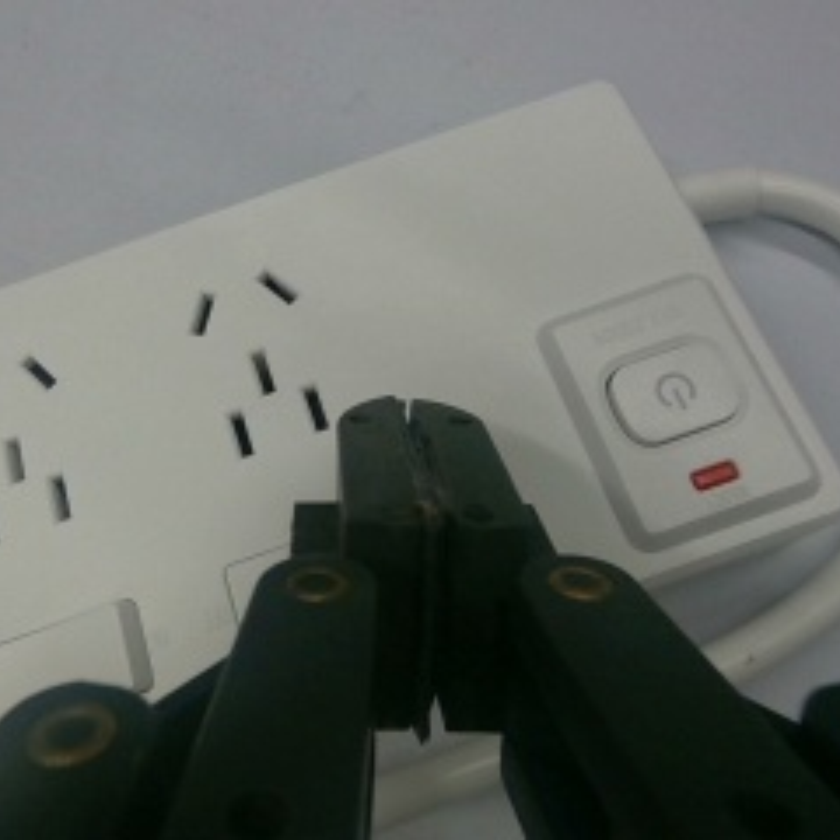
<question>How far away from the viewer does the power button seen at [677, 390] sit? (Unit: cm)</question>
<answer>11.4 cm</answer>
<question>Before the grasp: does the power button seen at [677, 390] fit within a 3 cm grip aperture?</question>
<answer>Yes</answer>
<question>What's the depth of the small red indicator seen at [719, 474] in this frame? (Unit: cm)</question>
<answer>10.9 cm</answer>
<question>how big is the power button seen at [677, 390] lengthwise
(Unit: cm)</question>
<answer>1.9 cm</answer>
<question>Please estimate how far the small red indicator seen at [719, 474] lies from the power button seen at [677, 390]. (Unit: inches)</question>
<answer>0.5 in</answer>
